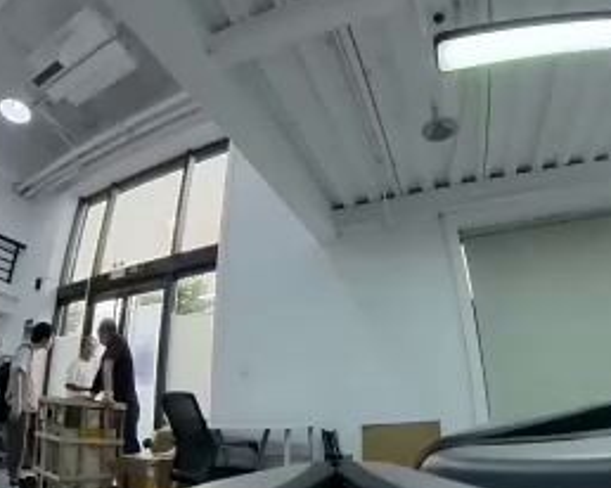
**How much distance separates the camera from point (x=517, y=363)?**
2352 mm

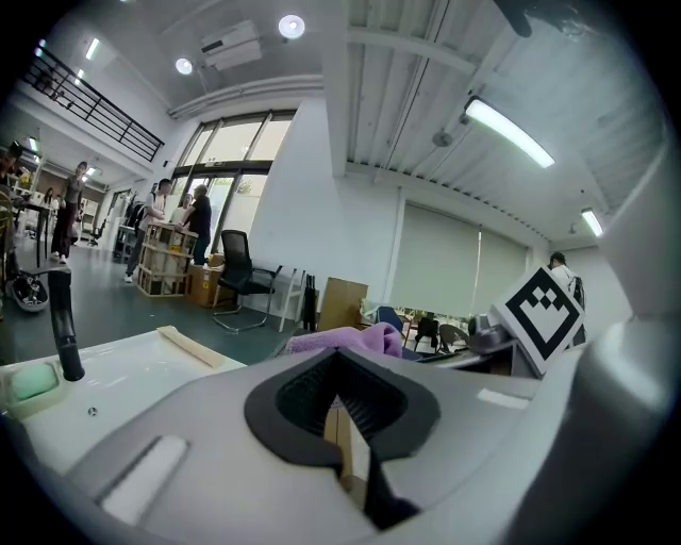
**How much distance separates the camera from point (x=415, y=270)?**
2435 mm

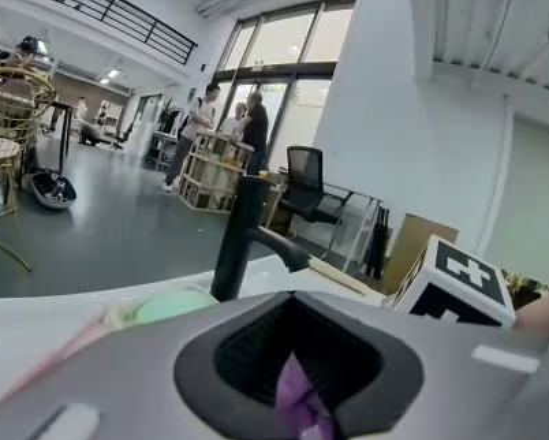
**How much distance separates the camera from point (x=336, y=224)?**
1890 mm

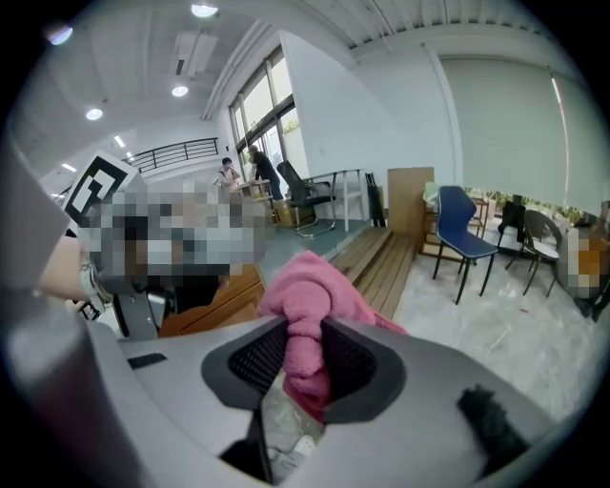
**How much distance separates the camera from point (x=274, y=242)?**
1869 mm

